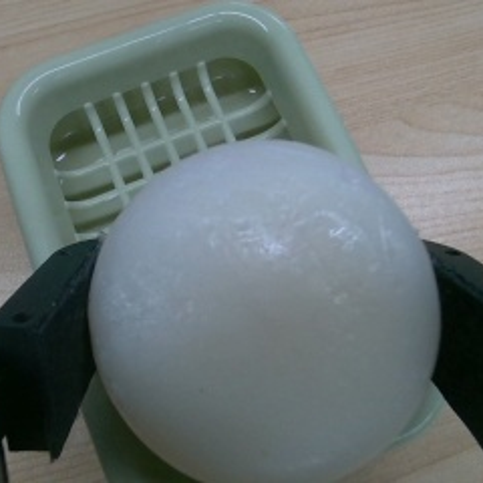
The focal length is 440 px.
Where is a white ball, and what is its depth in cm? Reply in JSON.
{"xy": [264, 296], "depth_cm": 6.8}
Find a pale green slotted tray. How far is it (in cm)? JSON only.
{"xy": [202, 81], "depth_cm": 12.9}
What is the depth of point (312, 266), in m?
0.069
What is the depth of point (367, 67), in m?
0.152
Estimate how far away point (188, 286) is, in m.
0.070
